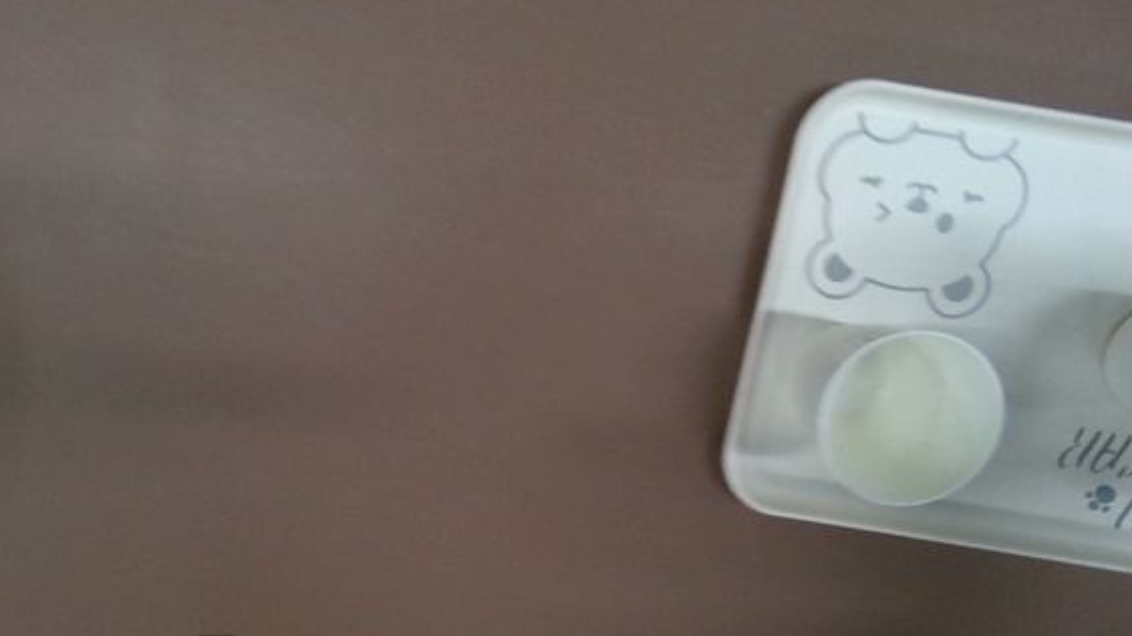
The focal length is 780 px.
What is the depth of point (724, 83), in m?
0.376
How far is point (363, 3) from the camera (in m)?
0.374
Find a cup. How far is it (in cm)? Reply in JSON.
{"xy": [937, 433], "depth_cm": 32.5}
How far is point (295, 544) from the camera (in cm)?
44.1
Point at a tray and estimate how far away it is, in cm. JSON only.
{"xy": [985, 222], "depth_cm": 38.3}
